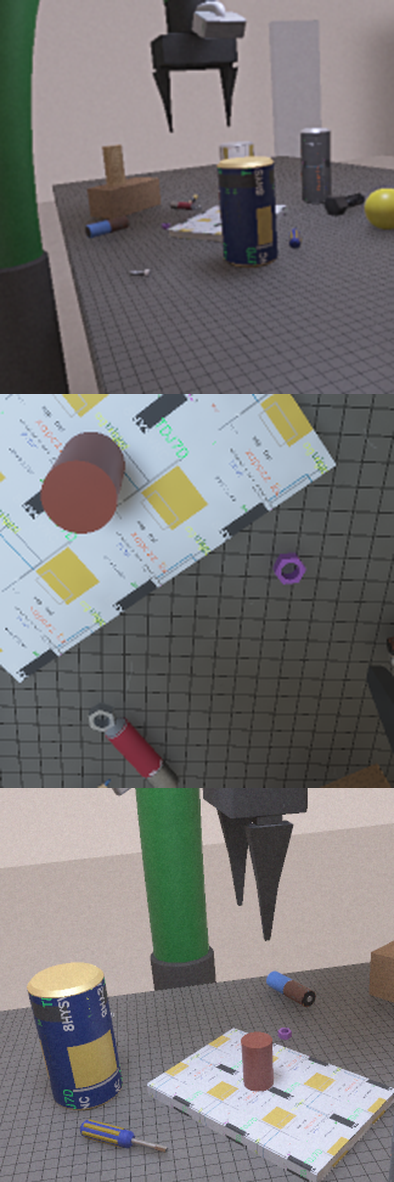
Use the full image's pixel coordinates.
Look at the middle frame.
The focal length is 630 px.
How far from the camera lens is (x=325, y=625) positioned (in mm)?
318

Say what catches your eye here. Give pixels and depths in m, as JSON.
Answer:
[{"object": "nut", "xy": [291, 576], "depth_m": 0.301}, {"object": "cylinder", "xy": [84, 483], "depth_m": 0.222}, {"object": "battery", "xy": [142, 755], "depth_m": 0.334}]

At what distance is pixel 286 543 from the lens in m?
0.30

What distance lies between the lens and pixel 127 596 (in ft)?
0.96

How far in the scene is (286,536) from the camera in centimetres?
29.5

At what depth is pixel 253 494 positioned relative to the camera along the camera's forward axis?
10.75 inches

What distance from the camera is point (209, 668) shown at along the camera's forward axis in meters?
0.33
